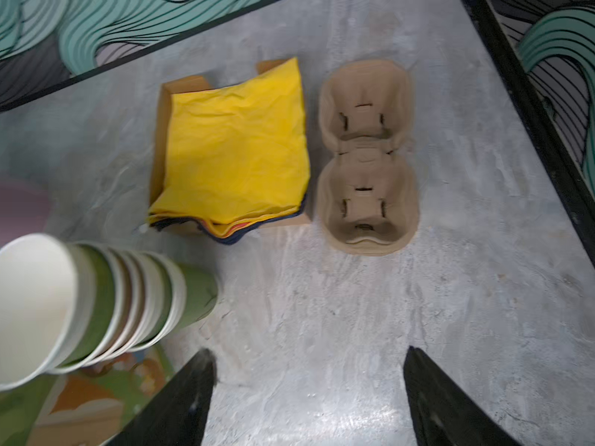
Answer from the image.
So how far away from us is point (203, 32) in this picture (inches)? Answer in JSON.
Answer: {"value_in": 18.8}
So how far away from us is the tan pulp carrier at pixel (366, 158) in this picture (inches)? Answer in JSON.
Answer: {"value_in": 11.6}
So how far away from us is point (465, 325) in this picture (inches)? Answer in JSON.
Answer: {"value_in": 11.4}
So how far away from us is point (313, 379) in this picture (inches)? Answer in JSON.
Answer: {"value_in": 12.2}
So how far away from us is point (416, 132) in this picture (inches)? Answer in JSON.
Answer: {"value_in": 13.6}
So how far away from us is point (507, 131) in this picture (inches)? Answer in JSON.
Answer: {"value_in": 12.8}
